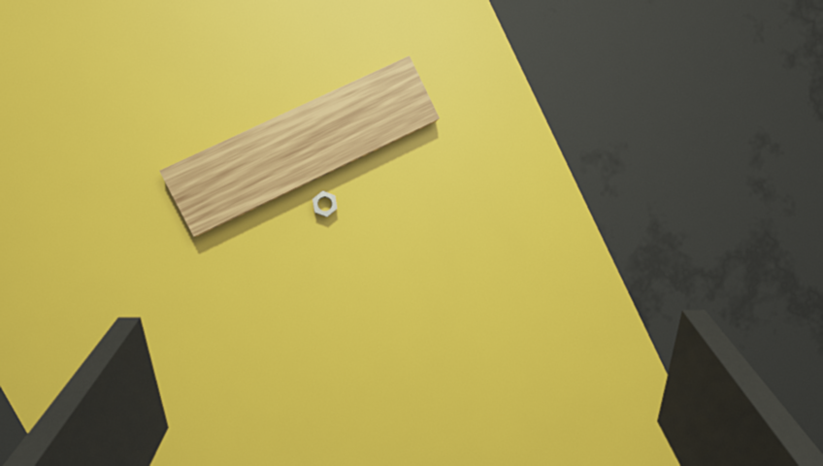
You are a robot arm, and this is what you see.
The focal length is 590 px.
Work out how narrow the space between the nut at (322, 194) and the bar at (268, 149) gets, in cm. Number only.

0.6

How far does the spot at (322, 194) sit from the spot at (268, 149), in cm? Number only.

2.9

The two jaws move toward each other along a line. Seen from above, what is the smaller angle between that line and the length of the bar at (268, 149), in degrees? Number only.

26

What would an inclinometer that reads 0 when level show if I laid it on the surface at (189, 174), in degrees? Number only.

0

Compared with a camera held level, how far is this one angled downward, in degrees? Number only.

81

